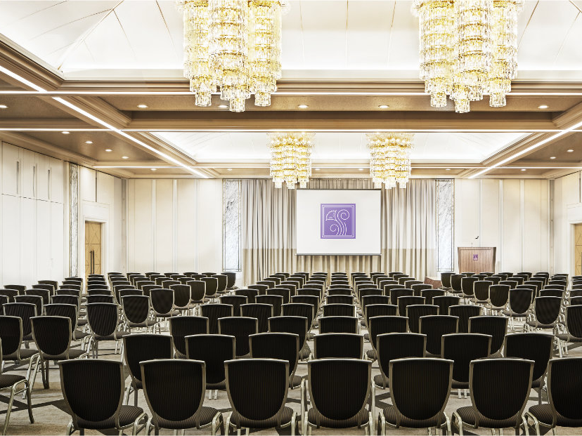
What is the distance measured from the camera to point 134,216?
21.2 m

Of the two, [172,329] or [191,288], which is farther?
[191,288]

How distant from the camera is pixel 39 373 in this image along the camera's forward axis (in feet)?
24.6

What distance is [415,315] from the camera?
22.9ft

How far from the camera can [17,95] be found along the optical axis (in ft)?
30.9

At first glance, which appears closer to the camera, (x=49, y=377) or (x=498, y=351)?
(x=498, y=351)

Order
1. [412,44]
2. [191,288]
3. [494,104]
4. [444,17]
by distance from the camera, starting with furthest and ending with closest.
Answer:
[191,288] → [412,44] → [494,104] → [444,17]

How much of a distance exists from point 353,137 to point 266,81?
401 inches

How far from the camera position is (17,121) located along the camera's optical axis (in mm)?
11895

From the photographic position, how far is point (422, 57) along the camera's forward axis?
5.92 meters

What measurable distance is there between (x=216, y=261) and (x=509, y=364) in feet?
57.7

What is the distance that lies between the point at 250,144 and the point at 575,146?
8577 mm

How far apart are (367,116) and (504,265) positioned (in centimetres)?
1138

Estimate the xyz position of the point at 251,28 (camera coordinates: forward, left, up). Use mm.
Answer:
(6151, 387, 1884)

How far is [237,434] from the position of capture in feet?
15.7

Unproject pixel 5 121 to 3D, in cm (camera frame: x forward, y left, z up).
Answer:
(1194, 531, 180)

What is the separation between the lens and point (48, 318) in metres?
6.18

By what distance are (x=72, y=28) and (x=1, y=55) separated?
0.97 metres

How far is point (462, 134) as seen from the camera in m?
16.0

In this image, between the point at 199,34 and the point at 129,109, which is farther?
the point at 129,109

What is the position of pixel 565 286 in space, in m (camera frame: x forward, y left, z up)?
(10.41, -4.79, -1.19)

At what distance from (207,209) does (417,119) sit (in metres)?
11.2

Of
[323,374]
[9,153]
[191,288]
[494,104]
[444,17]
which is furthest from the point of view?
[9,153]
